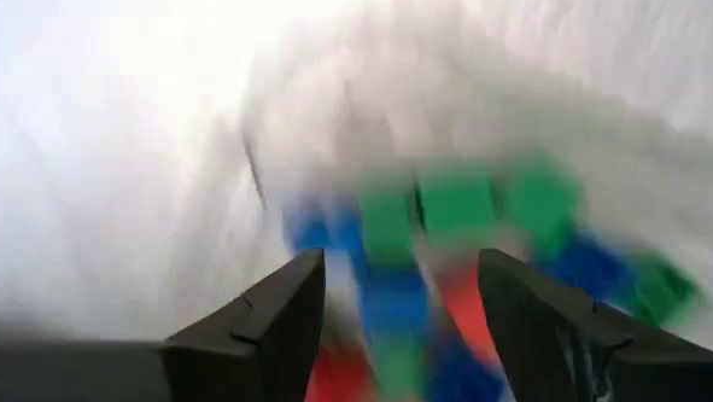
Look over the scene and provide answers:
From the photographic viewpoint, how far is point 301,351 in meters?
0.081

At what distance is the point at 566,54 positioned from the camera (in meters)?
0.189

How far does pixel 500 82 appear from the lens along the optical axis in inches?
7.54

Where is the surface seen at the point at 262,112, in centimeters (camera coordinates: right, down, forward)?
(-4.7, -4.4, 19.3)

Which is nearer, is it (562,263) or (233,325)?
(233,325)

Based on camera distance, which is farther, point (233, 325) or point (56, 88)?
point (56, 88)

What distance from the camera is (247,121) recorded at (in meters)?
0.194

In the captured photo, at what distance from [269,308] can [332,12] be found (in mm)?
158

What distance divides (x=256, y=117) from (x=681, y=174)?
0.220 metres

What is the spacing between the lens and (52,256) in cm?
20.6

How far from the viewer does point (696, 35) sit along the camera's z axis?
188 mm

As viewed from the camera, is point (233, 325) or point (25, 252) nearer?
point (233, 325)

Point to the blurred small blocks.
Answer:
[448,208]

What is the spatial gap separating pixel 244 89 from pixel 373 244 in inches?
3.88

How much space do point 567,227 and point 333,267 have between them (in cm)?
11.1

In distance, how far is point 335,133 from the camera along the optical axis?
0.195m

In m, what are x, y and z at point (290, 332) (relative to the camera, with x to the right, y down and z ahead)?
(-0.013, 0.025, 0.074)

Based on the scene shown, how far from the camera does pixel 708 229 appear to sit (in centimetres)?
20.7
